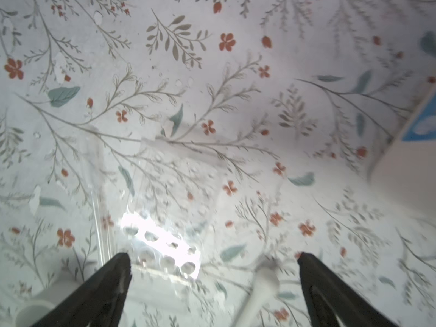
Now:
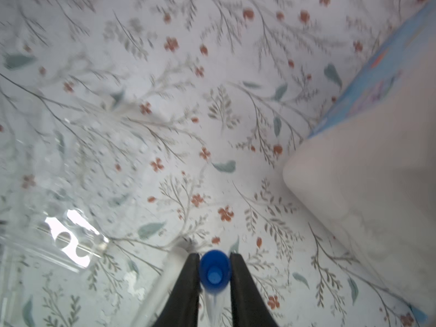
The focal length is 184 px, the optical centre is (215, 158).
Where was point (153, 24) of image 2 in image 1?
[202, 19]
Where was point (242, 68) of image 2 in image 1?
[315, 58]
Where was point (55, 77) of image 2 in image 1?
[105, 107]
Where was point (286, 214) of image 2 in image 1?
[372, 221]
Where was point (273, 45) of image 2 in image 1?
[354, 19]
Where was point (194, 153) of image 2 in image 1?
[268, 170]
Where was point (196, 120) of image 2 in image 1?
[267, 132]
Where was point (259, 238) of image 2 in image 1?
[343, 248]
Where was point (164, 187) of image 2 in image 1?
[240, 210]
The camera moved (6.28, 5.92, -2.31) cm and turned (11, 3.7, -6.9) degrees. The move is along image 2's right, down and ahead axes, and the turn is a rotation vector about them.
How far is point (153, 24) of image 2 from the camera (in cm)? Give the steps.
Same point in image 1: (202, 19)
Lens distortion: small, but non-square pixels can throw off triangulation
Depth by eye: about 22.2 cm
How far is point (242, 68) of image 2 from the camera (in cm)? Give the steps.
Same point in image 1: (315, 58)
Lens distortion: small, but non-square pixels can throw off triangulation
Depth by eye: about 22.7 cm
